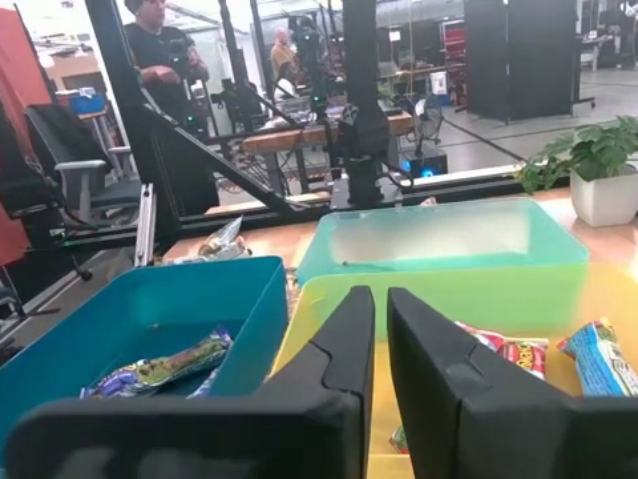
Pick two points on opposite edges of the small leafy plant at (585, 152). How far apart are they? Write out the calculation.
Physical span ≈ 6.6 cm
Endpoints: (578, 127), (593, 179)
Span in pixels = √((593 − 578)² + (179 − 127)²) = 54 px
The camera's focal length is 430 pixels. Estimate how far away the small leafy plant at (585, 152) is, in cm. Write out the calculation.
Depth = focal length × physical span / span in pixels = 430 × 6.6 / 54 = 52.6 cm
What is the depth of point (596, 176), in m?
0.531
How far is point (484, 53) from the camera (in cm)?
422.1
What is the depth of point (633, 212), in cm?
54.3
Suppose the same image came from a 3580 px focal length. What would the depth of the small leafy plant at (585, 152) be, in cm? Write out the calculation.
Depth = focal length × physical span / span in pixels = 3580 × 6.6 / 54 = 437.6 cm
